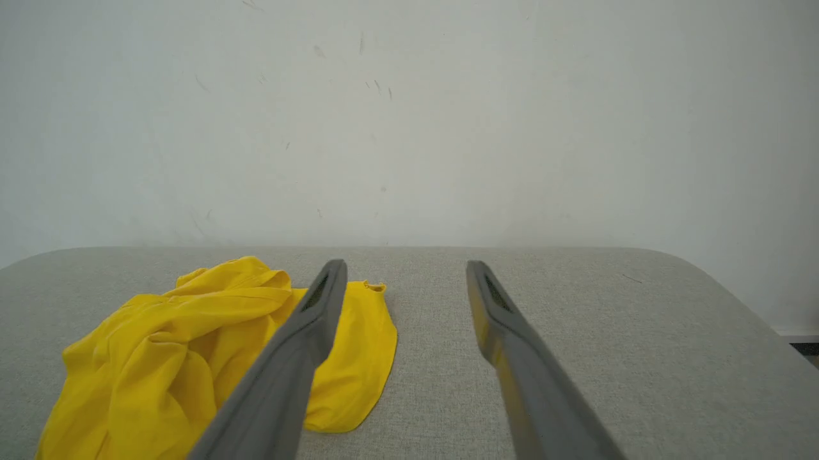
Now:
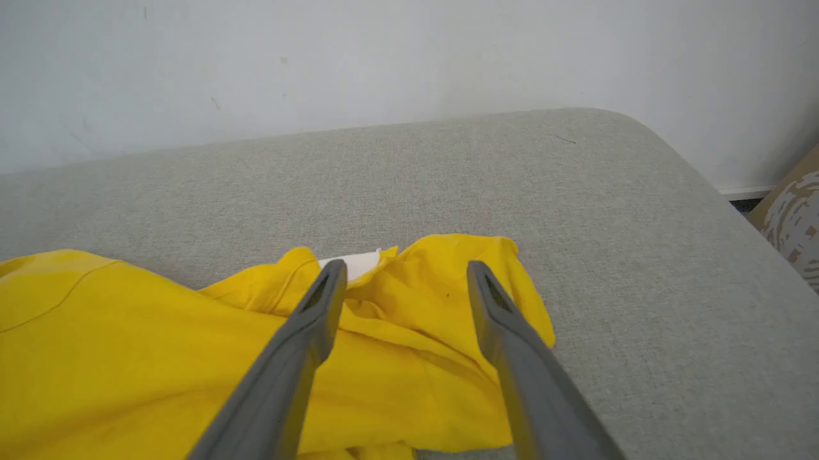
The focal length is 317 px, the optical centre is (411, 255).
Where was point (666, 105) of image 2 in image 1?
[715, 249]
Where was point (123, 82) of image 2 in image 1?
[253, 191]
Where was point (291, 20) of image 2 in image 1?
[397, 163]
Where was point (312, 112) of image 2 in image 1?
[397, 229]
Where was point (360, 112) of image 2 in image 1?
[437, 232]
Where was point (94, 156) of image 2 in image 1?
[207, 241]
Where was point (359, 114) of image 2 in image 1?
[436, 234]
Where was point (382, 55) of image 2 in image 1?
[464, 193]
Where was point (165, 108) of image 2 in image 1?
[279, 214]
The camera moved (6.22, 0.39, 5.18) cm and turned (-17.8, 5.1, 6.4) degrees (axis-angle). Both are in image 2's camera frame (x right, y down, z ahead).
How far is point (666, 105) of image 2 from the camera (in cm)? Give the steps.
Same point in image 1: (715, 249)
Lens distortion: too large to triangulate
Depth ≈ 48.0 cm
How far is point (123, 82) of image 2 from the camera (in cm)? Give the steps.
Same point in image 1: (253, 191)
Lens distortion: too large to triangulate
Depth ≈ 44.2 cm
